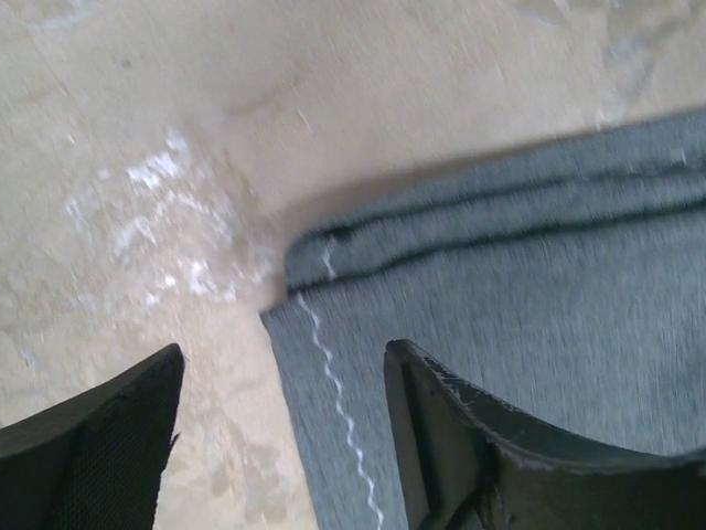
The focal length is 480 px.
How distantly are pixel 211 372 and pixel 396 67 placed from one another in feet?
0.54

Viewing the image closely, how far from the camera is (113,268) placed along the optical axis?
0.680ft

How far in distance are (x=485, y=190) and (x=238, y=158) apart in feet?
0.36

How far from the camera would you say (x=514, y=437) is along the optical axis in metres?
0.08

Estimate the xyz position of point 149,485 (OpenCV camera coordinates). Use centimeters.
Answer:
(-4.7, 5.1, 10.5)

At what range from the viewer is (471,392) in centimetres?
10.5

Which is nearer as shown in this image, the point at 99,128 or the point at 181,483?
the point at 99,128

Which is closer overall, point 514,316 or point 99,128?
point 99,128

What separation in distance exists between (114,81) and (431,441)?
0.579 ft

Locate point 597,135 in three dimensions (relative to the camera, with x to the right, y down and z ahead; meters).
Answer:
(0.105, -0.056, 0.213)

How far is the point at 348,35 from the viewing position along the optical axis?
18.7 centimetres

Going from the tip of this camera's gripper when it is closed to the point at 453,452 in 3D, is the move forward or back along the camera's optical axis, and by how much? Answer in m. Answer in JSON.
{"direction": "back", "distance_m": 0.064}

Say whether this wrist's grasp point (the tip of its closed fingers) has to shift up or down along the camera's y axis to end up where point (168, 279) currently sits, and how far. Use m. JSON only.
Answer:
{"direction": "up", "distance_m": 0.020}

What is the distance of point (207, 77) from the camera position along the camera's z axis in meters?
0.18

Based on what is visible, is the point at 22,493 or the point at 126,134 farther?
the point at 126,134

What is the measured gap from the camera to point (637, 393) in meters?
0.26

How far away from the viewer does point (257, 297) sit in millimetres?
221

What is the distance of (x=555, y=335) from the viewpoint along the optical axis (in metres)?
0.24

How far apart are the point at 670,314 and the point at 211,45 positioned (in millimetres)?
244

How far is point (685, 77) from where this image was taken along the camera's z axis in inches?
8.23

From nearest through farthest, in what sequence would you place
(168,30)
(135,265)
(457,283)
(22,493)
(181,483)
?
(22,493), (168,30), (135,265), (457,283), (181,483)

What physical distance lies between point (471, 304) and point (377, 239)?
0.06 meters

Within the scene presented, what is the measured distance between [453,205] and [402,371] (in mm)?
105

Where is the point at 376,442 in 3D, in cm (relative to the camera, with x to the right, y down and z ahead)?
(1.2, 9.5, 25.5)

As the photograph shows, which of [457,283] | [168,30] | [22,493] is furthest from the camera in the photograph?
[457,283]

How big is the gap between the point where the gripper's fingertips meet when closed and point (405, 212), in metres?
0.09

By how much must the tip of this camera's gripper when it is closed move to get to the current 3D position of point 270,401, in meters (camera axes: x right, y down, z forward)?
(-0.023, 0.044, 0.095)
